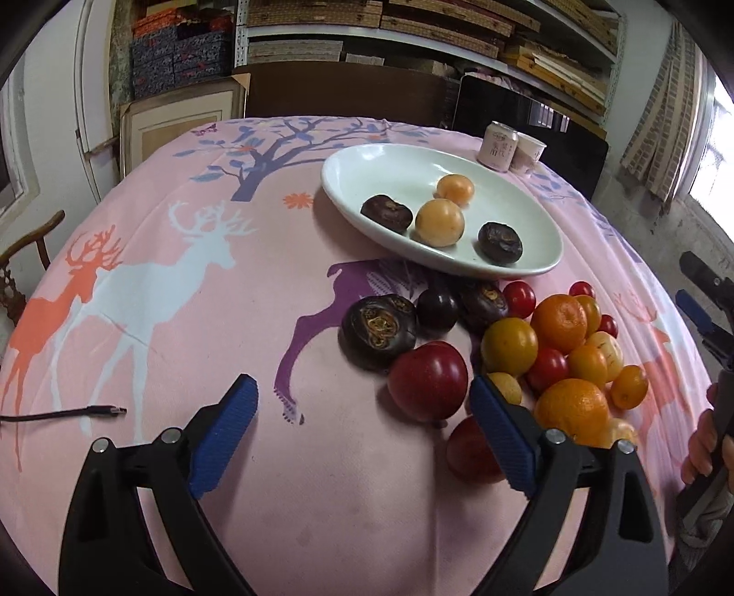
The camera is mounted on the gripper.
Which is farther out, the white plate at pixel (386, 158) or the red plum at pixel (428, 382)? the white plate
